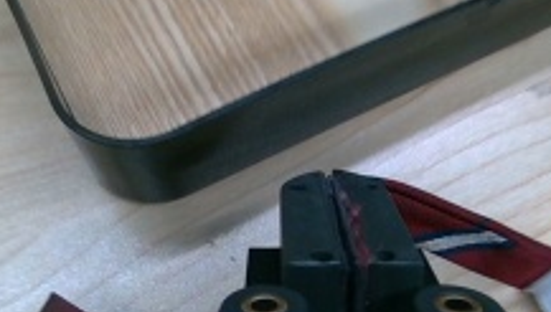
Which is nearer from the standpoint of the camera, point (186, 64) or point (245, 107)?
point (245, 107)

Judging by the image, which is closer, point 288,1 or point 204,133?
point 204,133

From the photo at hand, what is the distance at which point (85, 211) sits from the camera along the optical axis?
0.442ft

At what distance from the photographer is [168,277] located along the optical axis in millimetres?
128

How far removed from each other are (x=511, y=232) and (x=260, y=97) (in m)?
0.060

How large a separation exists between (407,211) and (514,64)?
73 millimetres

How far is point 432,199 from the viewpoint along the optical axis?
12.2 cm

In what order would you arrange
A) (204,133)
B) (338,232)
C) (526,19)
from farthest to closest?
1. (526,19)
2. (204,133)
3. (338,232)

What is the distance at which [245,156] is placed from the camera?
136mm

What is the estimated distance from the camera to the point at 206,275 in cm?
12.9

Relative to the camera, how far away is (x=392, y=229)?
87 mm

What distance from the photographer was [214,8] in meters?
0.158

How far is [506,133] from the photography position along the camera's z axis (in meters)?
0.153

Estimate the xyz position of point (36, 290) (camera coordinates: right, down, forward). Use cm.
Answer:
(-5.5, 3.1, 12.5)

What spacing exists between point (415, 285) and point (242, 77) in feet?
0.276

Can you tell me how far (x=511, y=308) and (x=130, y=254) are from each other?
8.6 centimetres

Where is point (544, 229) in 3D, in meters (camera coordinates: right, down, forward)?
(0.069, 0.019, 0.140)

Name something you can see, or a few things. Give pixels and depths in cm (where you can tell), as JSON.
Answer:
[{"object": "dark red tie", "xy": [465, 232]}, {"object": "black tray", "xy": [270, 117], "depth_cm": 12.7}]
